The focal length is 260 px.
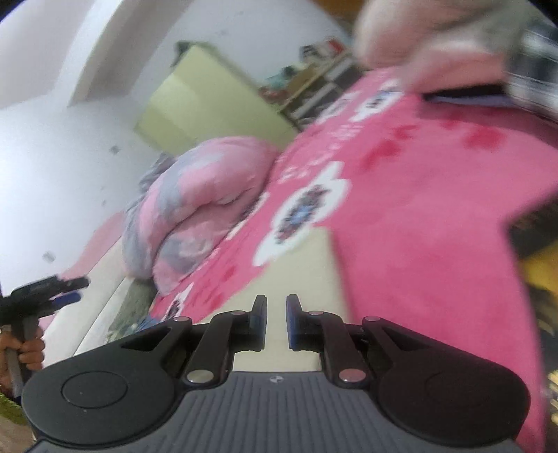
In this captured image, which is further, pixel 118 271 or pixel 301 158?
pixel 118 271

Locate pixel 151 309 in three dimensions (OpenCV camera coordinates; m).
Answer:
(-0.592, 0.333, 1.095)

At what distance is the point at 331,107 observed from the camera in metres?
1.11

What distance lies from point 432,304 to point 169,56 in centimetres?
309.7

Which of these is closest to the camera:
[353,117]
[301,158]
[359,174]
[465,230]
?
[465,230]

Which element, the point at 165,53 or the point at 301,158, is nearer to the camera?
the point at 301,158

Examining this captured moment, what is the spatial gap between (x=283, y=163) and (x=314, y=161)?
36.2 centimetres

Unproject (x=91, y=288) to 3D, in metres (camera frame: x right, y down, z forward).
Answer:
(-1.042, 0.280, 1.177)

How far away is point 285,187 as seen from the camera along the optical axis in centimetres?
71.2

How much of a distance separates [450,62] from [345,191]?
0.27m

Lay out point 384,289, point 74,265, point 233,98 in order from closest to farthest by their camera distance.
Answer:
point 384,289 → point 74,265 → point 233,98

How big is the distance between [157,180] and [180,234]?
0.923 ft

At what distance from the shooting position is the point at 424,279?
17.7 centimetres

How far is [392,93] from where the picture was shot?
55.5cm

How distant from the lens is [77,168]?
1533mm

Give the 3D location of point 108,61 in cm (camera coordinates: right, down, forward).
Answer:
(-192.6, -202.9, 197.0)

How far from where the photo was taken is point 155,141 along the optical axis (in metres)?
2.30

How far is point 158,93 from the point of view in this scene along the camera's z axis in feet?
6.48

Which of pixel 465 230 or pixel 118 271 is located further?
pixel 118 271

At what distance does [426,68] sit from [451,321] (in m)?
0.29

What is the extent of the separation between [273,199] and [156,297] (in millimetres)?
807

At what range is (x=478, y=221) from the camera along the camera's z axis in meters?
0.16

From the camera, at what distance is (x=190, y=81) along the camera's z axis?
76.32 inches
